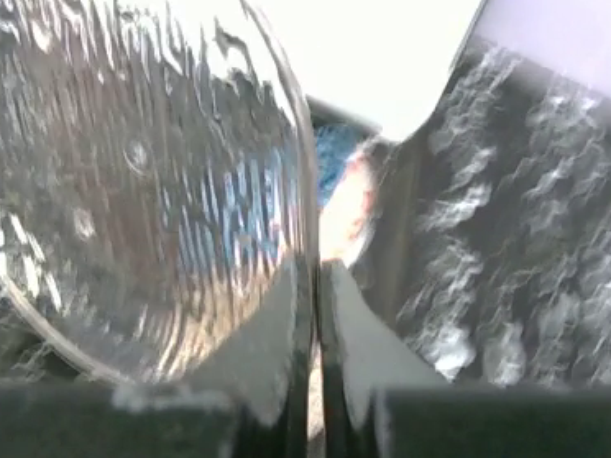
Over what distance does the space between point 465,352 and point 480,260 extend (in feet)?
0.304

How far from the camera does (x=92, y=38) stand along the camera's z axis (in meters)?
0.146

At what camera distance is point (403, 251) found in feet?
1.813

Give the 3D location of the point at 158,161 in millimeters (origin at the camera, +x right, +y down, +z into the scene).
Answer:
(-36, -17, 158)

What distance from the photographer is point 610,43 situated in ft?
2.106

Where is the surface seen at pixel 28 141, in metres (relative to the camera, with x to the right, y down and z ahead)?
(-0.072, -0.023, 0.168)

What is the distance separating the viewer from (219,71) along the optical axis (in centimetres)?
14.0

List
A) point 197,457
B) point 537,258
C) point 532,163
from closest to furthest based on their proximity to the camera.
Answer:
1. point 197,457
2. point 537,258
3. point 532,163

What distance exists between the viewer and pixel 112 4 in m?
0.140

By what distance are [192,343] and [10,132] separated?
75mm

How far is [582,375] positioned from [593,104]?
1.042 feet

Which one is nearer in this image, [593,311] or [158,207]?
[158,207]

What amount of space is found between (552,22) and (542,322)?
303 millimetres

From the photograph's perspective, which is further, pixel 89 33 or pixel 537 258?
pixel 537 258

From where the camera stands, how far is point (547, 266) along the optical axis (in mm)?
615

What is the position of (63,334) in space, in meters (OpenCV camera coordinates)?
(-0.073, 0.031, 0.197)

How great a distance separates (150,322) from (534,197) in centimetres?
54.4

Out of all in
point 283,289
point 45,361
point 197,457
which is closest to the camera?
point 197,457

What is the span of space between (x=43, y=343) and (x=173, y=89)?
1.020ft

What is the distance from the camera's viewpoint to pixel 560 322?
591mm

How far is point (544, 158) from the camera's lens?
0.685 m

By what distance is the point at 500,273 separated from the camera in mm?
587

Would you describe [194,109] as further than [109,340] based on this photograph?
No
